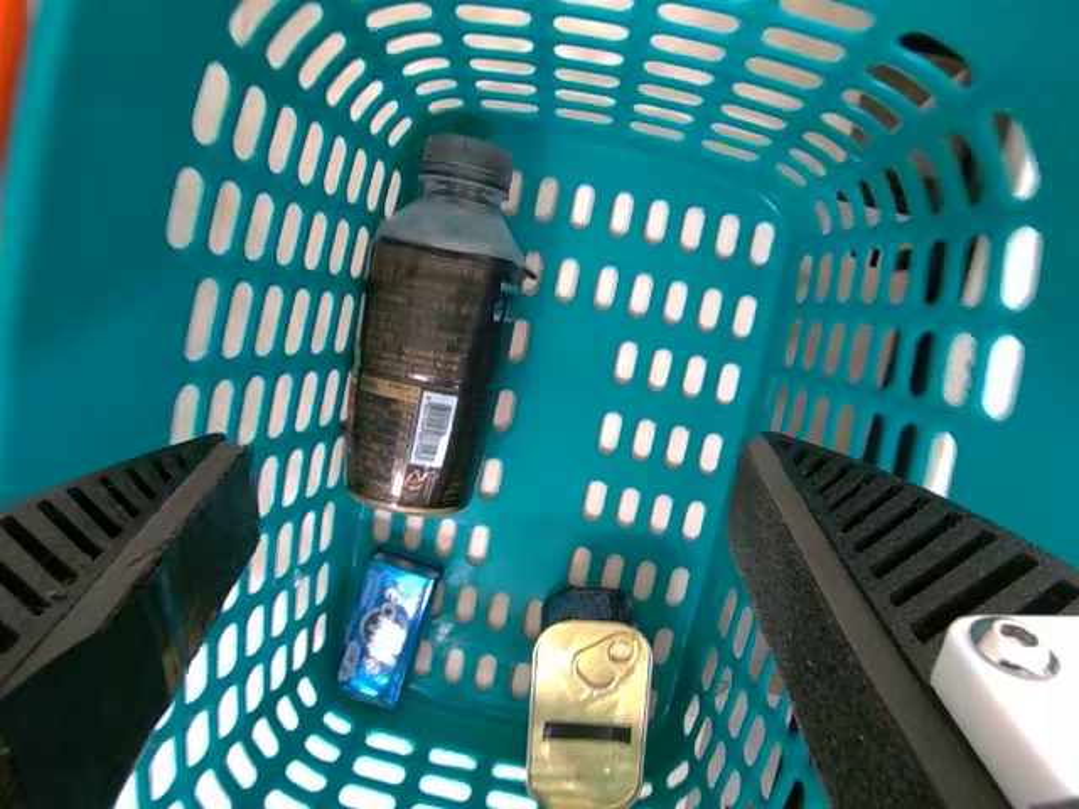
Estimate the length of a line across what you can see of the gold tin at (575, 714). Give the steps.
True span ≈ 5.5 cm
Edges: (531, 712), (647, 719)
Apparent span = √((647 − 531)² + (719 − 712)²) = 116 px
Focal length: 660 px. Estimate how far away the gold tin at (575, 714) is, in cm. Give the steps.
Depth = focal length × true span / apparent span = 660 × 5.5 / 116 = 31.3 cm
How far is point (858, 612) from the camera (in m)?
0.07
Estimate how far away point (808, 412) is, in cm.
27.9
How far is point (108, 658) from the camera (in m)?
0.07
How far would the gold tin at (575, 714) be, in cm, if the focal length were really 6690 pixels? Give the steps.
Depth = focal length × true span / apparent span = 6690 × 5.5 / 116 = 317.2 cm
